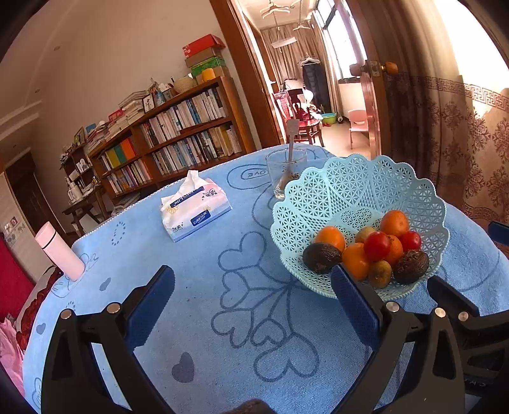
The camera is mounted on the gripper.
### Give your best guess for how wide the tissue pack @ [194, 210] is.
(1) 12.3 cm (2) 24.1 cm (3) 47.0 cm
(1) 12.3 cm

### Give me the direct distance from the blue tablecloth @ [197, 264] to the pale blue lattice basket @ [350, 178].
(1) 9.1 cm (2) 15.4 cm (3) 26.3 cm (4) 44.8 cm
(3) 26.3 cm

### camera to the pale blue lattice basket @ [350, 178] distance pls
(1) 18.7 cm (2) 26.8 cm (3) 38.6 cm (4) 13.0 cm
(2) 26.8 cm

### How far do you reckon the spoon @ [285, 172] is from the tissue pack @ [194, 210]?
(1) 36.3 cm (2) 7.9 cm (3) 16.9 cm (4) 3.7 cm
(3) 16.9 cm

